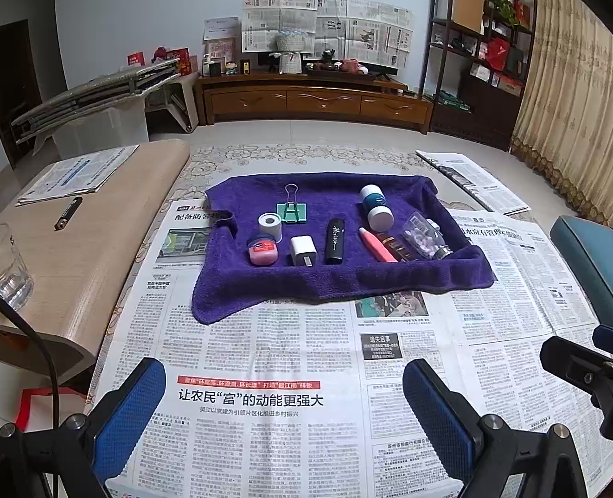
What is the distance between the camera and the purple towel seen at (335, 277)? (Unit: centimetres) 29.9 centimetres
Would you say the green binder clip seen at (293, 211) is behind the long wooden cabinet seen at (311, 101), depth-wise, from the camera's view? No
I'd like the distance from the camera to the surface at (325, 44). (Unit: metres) 1.766 metres
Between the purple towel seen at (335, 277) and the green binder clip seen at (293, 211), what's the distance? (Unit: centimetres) 14.0 centimetres
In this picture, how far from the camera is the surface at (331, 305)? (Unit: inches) 12.1 inches
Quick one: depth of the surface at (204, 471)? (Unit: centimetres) 16.9 centimetres
